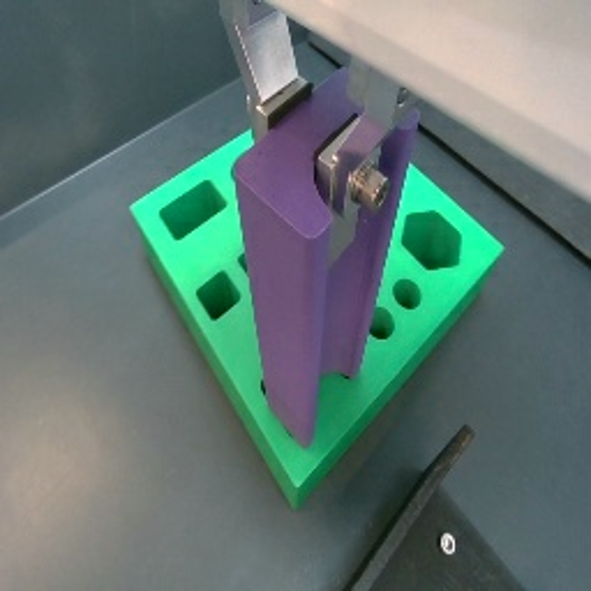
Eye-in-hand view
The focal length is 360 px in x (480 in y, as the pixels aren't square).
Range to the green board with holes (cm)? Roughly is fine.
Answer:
33 centimetres
